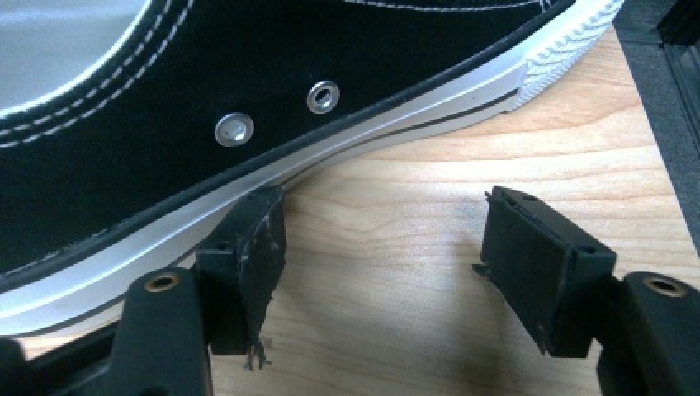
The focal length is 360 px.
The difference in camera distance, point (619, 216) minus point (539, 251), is 4.3 cm.
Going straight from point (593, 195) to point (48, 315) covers 16.9 cm.
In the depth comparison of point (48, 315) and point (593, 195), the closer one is point (48, 315).
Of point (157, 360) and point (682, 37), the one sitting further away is point (682, 37).
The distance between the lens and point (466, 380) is 9.9 cm.
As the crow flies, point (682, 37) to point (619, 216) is 136.8 cm.
